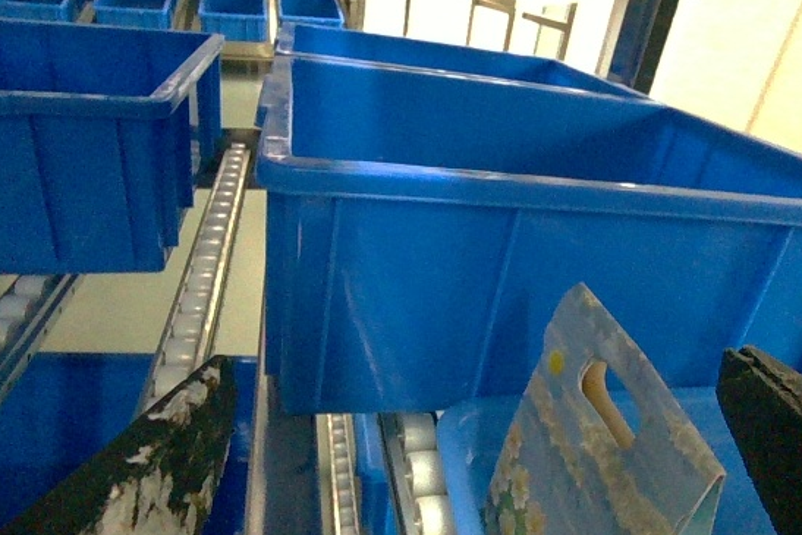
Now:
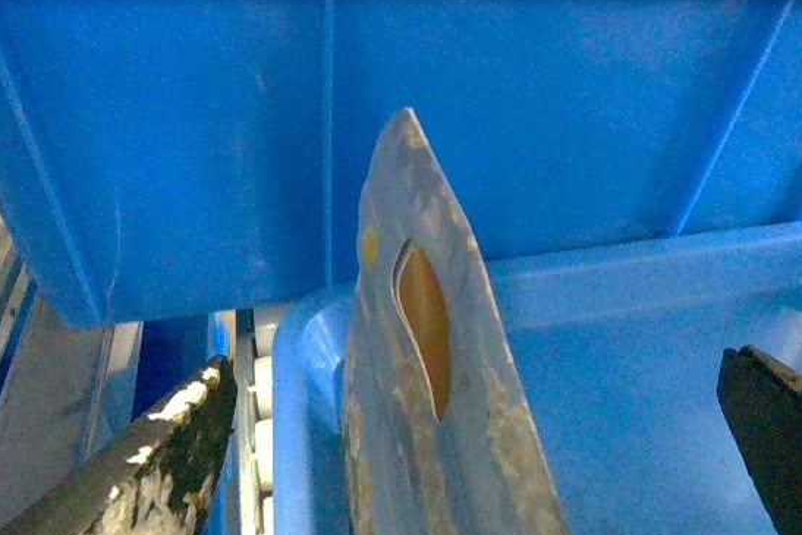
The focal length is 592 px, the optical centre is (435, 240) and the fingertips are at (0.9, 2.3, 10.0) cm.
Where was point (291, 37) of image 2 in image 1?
[490, 235]
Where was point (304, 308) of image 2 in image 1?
[456, 412]
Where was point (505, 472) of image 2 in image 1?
[684, 453]
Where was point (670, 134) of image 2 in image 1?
[713, 311]
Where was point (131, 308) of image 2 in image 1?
[341, 403]
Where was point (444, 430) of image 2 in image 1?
[633, 450]
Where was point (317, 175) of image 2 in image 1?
[484, 323]
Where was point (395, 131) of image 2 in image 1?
[576, 295]
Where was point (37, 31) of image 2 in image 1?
[362, 225]
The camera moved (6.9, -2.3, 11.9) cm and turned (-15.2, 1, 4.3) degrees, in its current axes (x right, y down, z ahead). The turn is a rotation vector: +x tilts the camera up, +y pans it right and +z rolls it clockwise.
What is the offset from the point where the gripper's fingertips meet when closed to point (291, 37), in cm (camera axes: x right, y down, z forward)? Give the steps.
Match in image 1: (490, 235)
Lens distortion: small
With the camera's turn undone = (490, 235) rotated by (15.2, -1, -4.3) degrees = (475, 70)
Parallax in x = 475 - 291 = 184 px
Pixels from centre = 475 - 435 = 40 px
Depth = (focal length * move right - pixels from centre * move ahead) / parallax = (592 * 6.9 - 40 * 11.9) / 184 = (4084.8 - 476) / 184 = 3608.8 / 184 = 19.6 cm
Right of the camera = (x - centre x) * depth / focal length = (291 - 435) * 19.6 / 592 = -4.8 cm
Down from the camera = (y - centre y) * depth / focal length = (37 - 240) * 19.6 / 592 = -6.7 cm
From the fingertips = (right, down, depth) - fingertips = (-4.8, -6.7, 19.6) - (0.9, 2.3, 10.0) = (-5.7, -9.0, 9.6) cm
Between the fingers? no
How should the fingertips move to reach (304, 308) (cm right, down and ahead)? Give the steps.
Match in image 1: (456, 412)
Lens distortion: small
With the camera's turn undone = (456, 412) rotated by (15.2, -1, -4.3) degrees = (452, 249)
Parallax in x = 452 - 304 = 148 px
Pixels from centre = 452 - 435 = 17 px
Depth = (focal length * move right - pixels from centre * move ahead) / parallax = (592 * 6.9 - 17 * 11.9) / 148 = (4084.8 - 202.3) / 148 = 3882.5 / 148 = 26.2 cm
Right of the camera = (x - centre x) * depth / focal length = (304 - 435) * 26.2 / 592 = -5.8 cm
Down from the camera = (y - centre y) * depth / focal length = (308 - 240) * 26.2 / 592 = 3.0 cm
From the fingertips = (right, down, depth) - fingertips = (-5.8, 3.0, 26.2) - (0.9, 2.3, 10.0) = (-6.7, 0.7, 16.2) cm
Between the fingers? no
